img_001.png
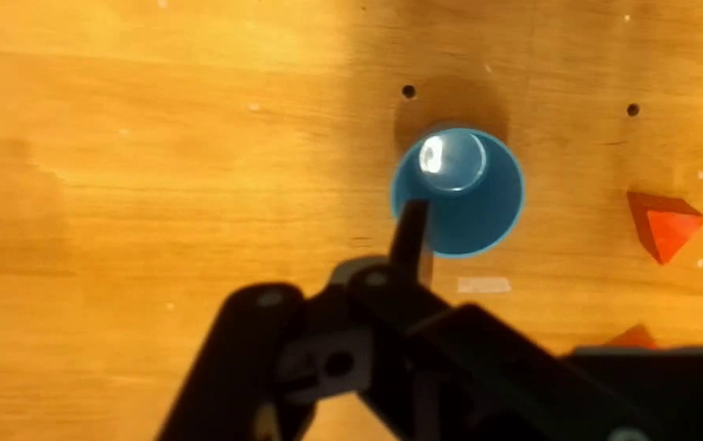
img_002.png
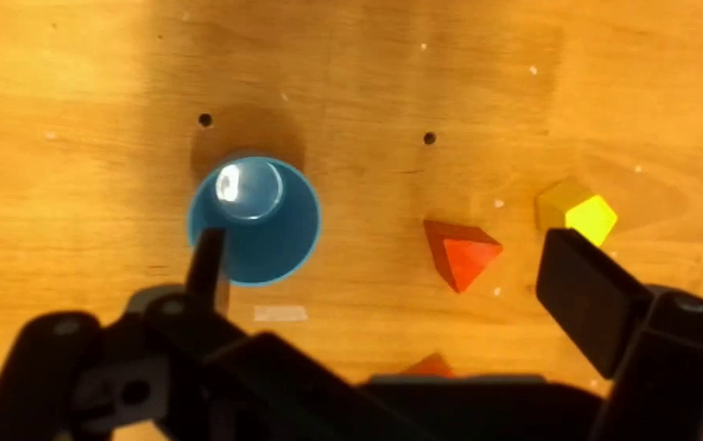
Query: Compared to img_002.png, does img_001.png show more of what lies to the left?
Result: yes
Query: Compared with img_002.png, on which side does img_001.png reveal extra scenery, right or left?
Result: left
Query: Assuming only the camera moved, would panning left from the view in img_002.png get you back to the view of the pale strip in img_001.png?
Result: yes
